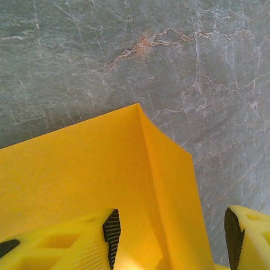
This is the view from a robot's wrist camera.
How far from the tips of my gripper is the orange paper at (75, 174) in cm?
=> Approximately 5cm.
